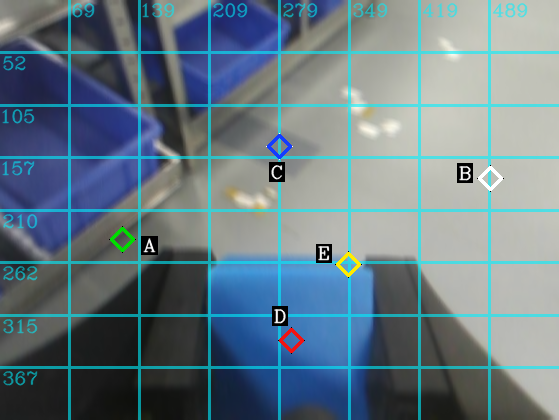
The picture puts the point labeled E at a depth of 11 cm.
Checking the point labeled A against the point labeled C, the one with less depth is the point labeled A.
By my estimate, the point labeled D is 11 cm from the camera.
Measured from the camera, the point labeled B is 147 cm away.
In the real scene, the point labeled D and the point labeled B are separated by 152 cm, point to point.
